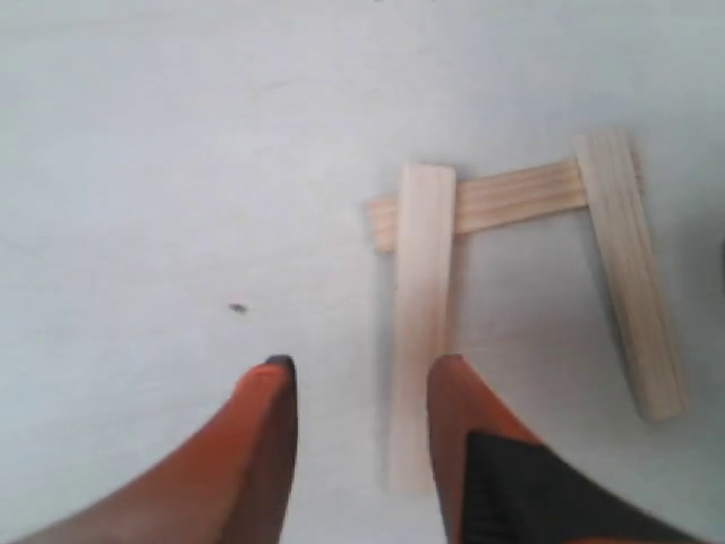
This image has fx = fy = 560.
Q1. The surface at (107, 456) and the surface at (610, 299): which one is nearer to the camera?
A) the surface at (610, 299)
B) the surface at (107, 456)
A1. B)

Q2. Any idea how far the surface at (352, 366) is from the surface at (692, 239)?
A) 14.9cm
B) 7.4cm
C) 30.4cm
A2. A)

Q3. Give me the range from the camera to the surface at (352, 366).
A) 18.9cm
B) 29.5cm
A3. A)

